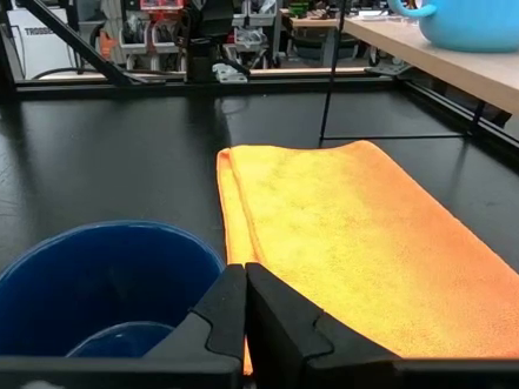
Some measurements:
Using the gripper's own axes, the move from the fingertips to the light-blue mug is 6.8 inches right, 3.4 inches up and 7.9 inches forward.
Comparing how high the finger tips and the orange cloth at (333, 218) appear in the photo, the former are lower.
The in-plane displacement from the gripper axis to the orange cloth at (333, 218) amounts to 4.2 inches right and 2.9 inches down.
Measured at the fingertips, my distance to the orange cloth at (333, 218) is 10.4 inches.
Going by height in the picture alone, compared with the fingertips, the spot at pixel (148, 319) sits lower.
